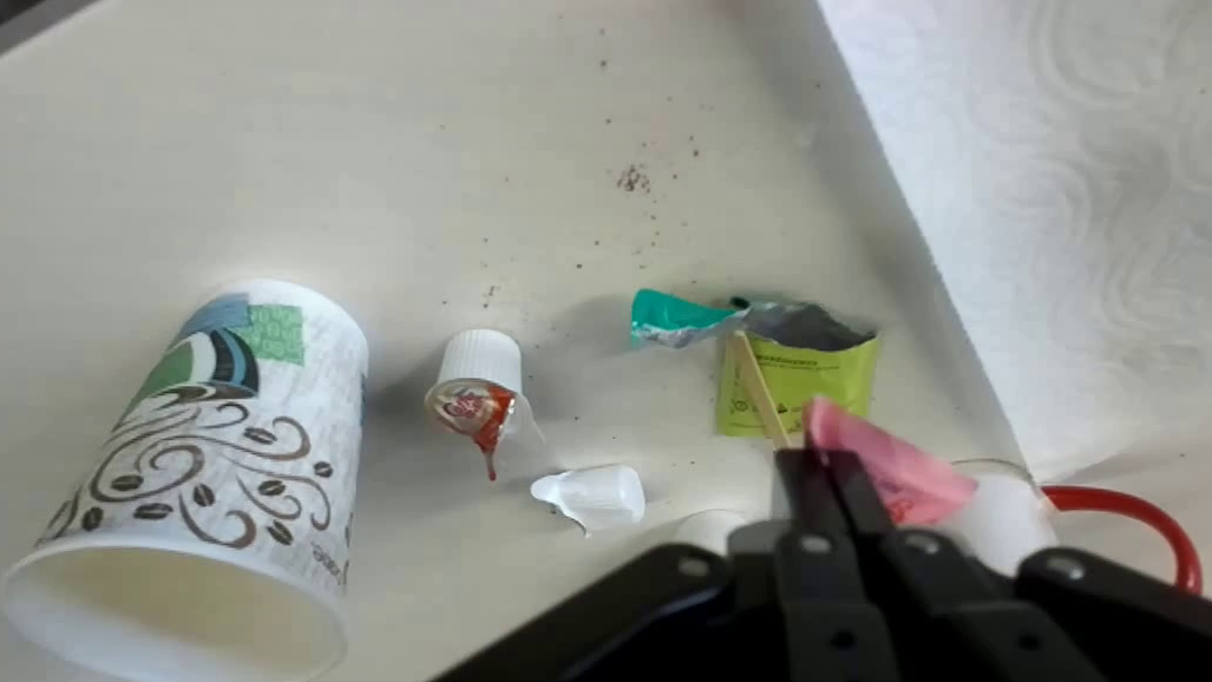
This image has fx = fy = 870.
**Work out how long the coffee-printed paper cup seen at (x=175, y=585) is.**
Approximately 12.7 cm.

**Find the true width of the coffee-printed paper cup seen at (x=175, y=585).**
Approximately 7.9 cm.

**Which is farther away in this picture, the coffee-printed paper cup seen at (x=175, y=585) or the small pink paper seen at (x=925, y=491)?**
The coffee-printed paper cup.

**Where along the depth axis is the white paper towel sheet seen at (x=1146, y=145), counting from the camera?**
Approximately 26.3 cm.

